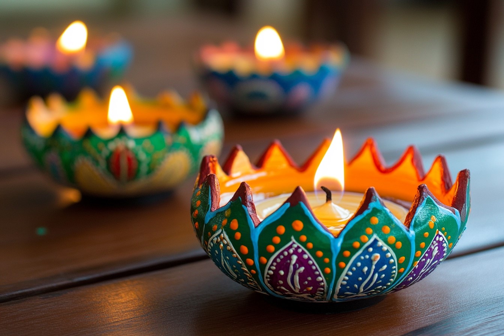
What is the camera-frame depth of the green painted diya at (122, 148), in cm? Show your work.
Opposite edges: (22, 143), (223, 131)
Physical span across the line of sight: about 9.3 cm
Apparent span = sqrt((223 - 22)^2 + (143 - 131)^2) = 201 px
Focal length: about 1300 px
Depth = focal length * physical span / apparent span = 1300 * 9.3 / 201 = 60.1 cm
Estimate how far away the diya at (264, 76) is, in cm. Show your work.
Opposite edges: (199, 73), (347, 63)
Physical span across the line of sight: about 9.1 cm
Apparent span = sqrt((347 - 199)^2 + (73 - 63)^2) = 148 px
Depth = focal length * physical span / apparent span = 1300 * 9.1 / 148 = 79.9 cm
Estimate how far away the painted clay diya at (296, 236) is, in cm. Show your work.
Opposite edges: (192, 224), (469, 213)
Physical span across the line of sight: about 10.1 cm
Apparent span = sqrt((469 - 192)^2 + (224 - 213)^2) = 277 px
Depth = focal length * physical span / apparent span = 1300 * 10.1 / 277 = 47.4 cm
